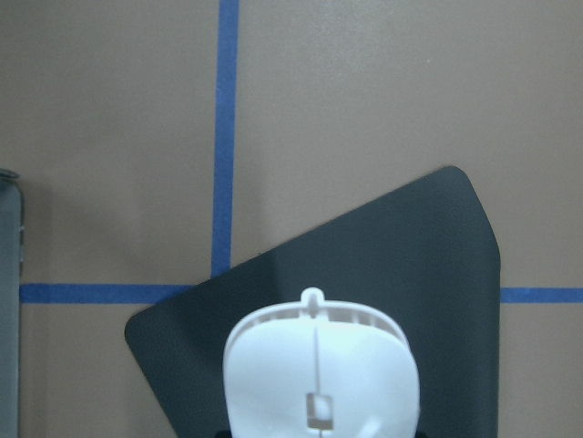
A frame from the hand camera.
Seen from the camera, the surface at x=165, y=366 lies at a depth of 8.6 inches.
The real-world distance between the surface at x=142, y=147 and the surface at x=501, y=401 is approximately 10.3 inches.
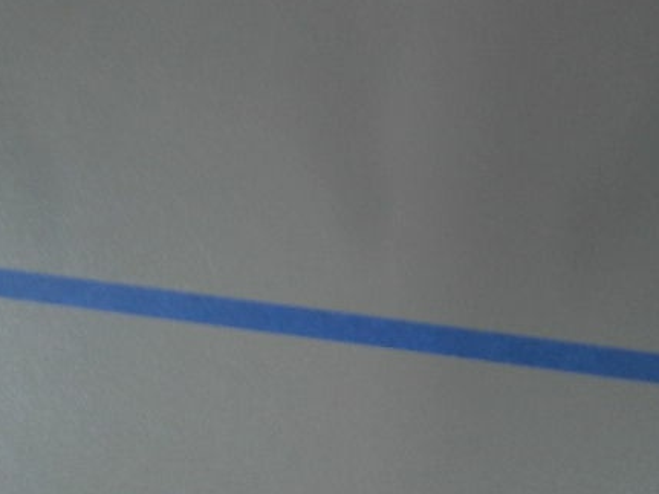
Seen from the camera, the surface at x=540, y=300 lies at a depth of 8.2 inches.
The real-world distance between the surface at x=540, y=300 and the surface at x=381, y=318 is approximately 1.9 inches.
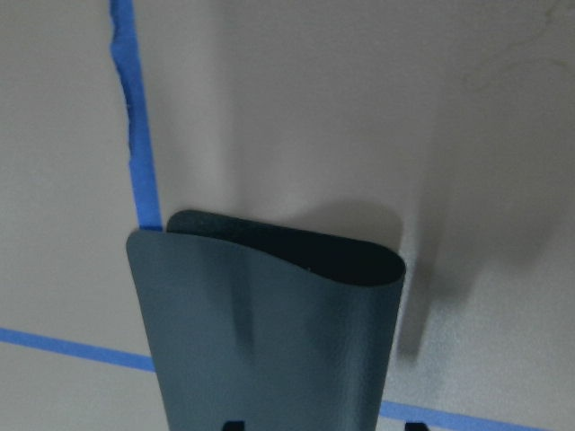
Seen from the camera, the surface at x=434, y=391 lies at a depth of 6.8 inches.
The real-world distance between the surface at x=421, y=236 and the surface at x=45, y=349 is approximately 7.7 inches.
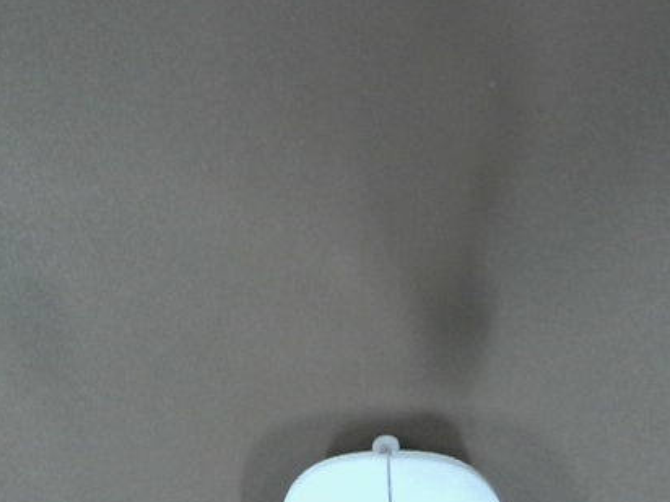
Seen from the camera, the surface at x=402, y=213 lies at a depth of 6.2 inches.
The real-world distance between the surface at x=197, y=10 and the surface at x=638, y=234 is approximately 3.9 inches.
